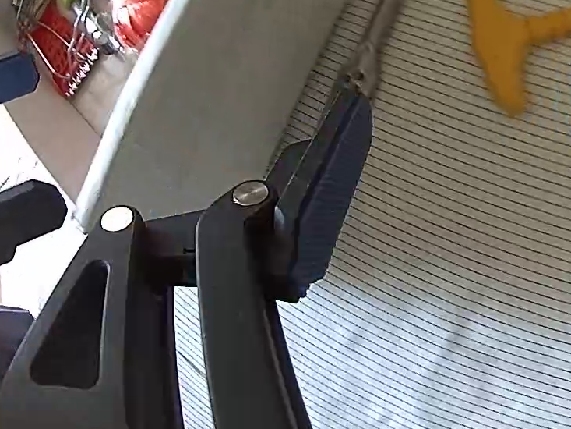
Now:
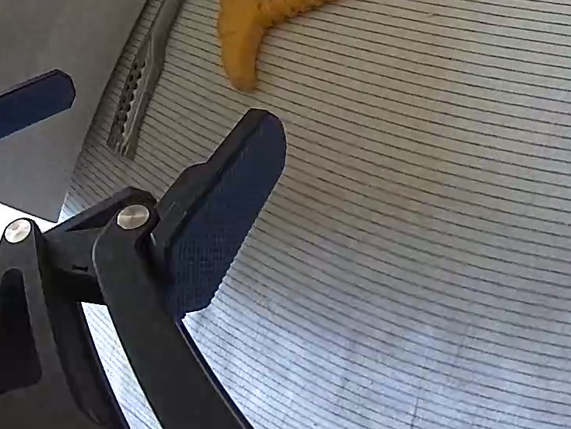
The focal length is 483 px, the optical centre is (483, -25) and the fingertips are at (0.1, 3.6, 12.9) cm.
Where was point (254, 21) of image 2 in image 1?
[523, 39]
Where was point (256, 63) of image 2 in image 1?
[523, 84]
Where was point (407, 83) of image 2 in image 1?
out of view
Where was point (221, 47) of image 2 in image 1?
[477, 65]
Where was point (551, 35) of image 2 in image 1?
out of view
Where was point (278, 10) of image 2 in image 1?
[550, 29]
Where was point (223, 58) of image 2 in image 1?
[485, 77]
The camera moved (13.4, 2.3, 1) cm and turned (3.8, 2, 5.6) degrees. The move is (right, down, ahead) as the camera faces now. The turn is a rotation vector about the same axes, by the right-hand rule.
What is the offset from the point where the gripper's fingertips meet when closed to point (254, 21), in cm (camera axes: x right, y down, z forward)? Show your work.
Match in image 1: (523, 39)
Lens distortion: too large to triangulate
Depth by eye ≈ 23.0 cm
Right of the camera ≈ -11.9 cm
Down from the camera ≈ 2.4 cm
From the fingertips = (right, down, depth) − fingertips = (-11.9, 2.4, 23.0) − (0.1, 3.6, 12.9) = (-12.0, -1.2, 10.1) cm
Between the fingers? no
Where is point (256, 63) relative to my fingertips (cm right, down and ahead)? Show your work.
Match in image 1: (523, 84)
Lens distortion: too large to triangulate
Depth by eye ≈ 22.9 cm
Right of the camera ≈ -11.8 cm
Down from the camera ≈ 4.6 cm
From the fingertips = (right, down, depth) − fingertips = (-11.8, 4.6, 22.9) − (0.1, 3.6, 12.9) = (-11.9, 1.0, 10.0) cm
Between the fingers? no
